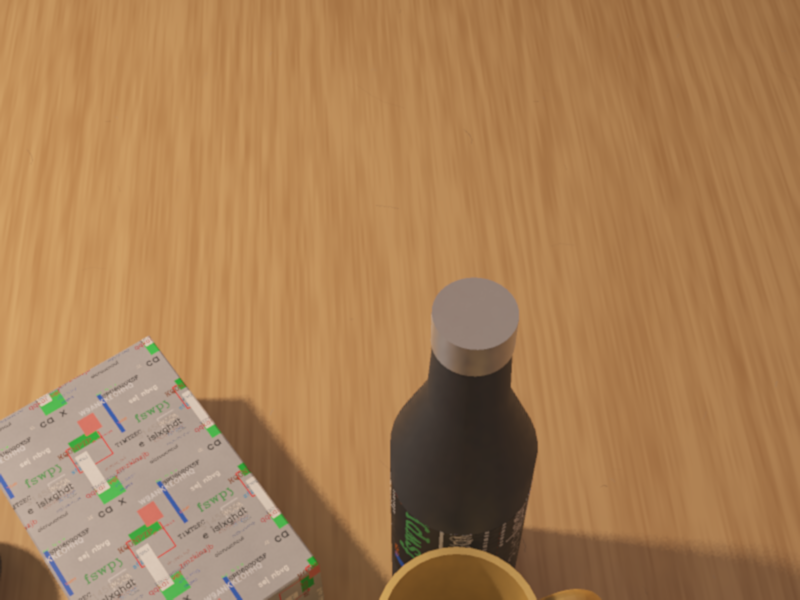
Question: What depth does the camera see the bottle at (464, 434) at?
A) 0.449 m
B) 0.283 m
Answer: A

Question: Find the distance between the bottle at (464, 434) and the spot at pixel (128, 365).
A) 0.218 m
B) 0.453 m
C) 0.105 m
Answer: A

Question: Estimate the camera's range to the spot at pixel (491, 82).
A) 0.458 m
B) 0.800 m
Answer: B

Question: how about the spot at pixel (280, 579), is it farther than 0.2 m from the camera
A) Yes
B) No
Answer: A

Question: Camera distance of the spot at pixel (139, 405)?
A) 0.404 m
B) 0.585 m
Answer: B

Question: The spot at pixel (128, 365) is less than 1 m from camera, true?
A) Yes
B) No
Answer: A

Question: How far from the camera would you say the spot at pixel (339, 154) is?
A) 0.763 m
B) 1.651 m
Answer: A

